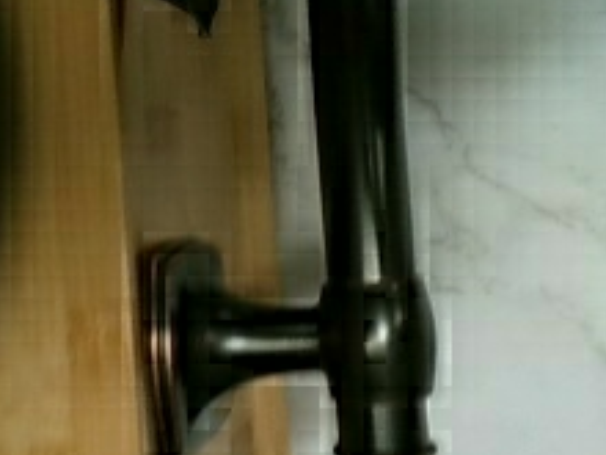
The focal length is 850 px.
Please report the distance between the lens and point x=17, y=340. Answer in centimeters.
=> 17.4 cm
I'd like to know the distance between point x=431, y=17 and point x=17, y=340. Answer in centimeters.
=> 17.4 cm
When you look at this picture and think about how far things are from the camera, which would you say is nearer, point x=431, y=17 or point x=224, y=346?
=> Point x=224, y=346
Which sits in front relative to the camera, point x=125, y=158 or point x=210, y=150?
=> Point x=125, y=158
From the camera, how far is point x=334, y=103? Answer in centimeters.
=> 20.1 cm
what is distance of point x=260, y=321 to the camera
Answer in centimeters.
=> 20.3 cm
